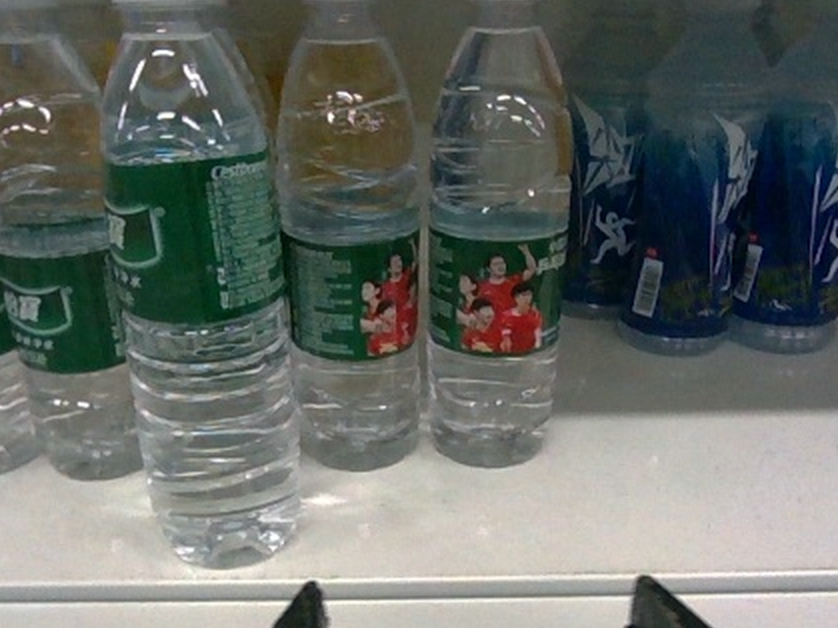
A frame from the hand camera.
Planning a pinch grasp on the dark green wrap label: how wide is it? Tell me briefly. 0.055 m or so.
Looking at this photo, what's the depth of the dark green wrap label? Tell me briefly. Maybe 0.262 m.
